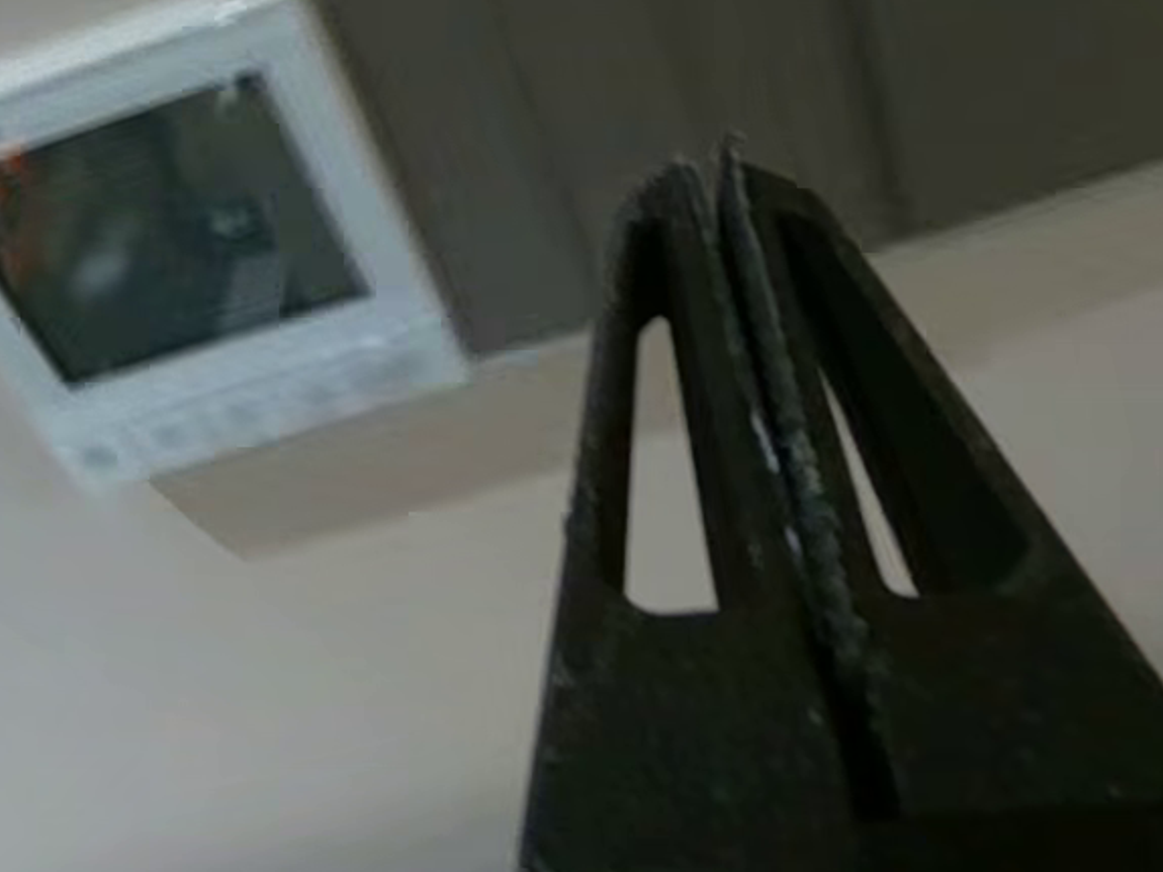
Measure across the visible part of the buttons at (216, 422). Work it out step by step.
Real span ~ 7.8 cm
Edges: (79, 464), (441, 356)
Span in pixels = sqrt((441 - 79)**2 + (464 - 356)**2) = 378 px
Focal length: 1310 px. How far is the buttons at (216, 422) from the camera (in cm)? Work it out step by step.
Distance = focal length * real span / span in pixels = 1310 * 7.8 / 378 = 27.0 cm
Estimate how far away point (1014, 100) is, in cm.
23.7
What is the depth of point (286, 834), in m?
0.359
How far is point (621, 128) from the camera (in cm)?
23.6
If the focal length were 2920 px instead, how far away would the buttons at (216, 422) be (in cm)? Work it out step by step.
Distance = focal length * real span / span in pixels = 2920 * 7.8 / 378 = 60.3 cm
